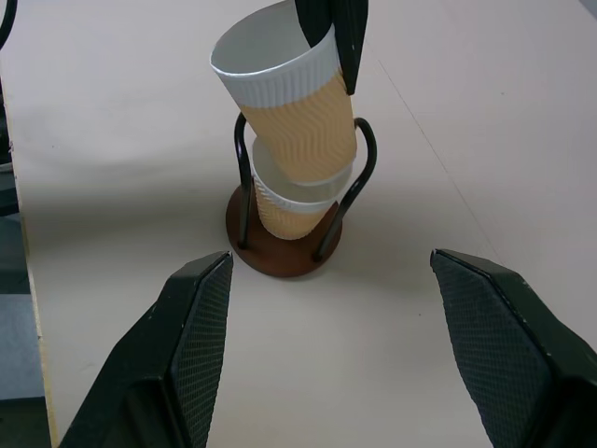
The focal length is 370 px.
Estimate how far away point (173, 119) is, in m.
0.358
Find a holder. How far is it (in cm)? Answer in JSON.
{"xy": [276, 257], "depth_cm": 31.3}
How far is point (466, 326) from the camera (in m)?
0.085
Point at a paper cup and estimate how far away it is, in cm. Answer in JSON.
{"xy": [284, 83], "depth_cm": 15.3}
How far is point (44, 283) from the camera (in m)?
0.286
